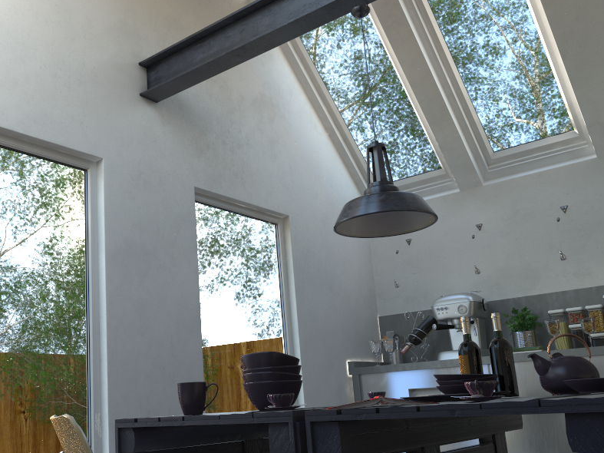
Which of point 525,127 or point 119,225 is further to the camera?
point 525,127

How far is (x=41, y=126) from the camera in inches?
126

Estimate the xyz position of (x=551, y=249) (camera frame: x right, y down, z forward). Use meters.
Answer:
(1.74, 0.17, 4.94)

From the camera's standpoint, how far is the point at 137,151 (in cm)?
370

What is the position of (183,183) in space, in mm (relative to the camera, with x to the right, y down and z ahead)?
(-705, -258, 3965)

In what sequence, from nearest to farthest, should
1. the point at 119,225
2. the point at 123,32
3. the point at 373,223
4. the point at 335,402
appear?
1. the point at 373,223
2. the point at 119,225
3. the point at 123,32
4. the point at 335,402

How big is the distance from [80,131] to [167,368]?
52.1 inches

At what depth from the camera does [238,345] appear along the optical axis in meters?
4.17

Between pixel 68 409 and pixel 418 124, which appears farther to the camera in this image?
pixel 418 124

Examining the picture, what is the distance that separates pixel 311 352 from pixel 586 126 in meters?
2.42

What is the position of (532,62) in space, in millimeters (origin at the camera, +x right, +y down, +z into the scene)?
(1562, -1109, 4804)

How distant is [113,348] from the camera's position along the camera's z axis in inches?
128

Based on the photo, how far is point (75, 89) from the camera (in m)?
3.43

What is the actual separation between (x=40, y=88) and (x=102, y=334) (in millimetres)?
1251

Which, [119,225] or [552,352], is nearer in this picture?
[119,225]

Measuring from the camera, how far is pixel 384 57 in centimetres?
513

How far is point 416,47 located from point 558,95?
103 cm

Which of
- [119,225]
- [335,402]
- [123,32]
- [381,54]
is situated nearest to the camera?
[119,225]

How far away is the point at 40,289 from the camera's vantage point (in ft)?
10.1

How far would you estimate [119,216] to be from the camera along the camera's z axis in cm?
348

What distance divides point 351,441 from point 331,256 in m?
3.39

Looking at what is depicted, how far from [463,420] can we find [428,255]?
3.05m

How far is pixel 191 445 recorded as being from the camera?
2444 millimetres
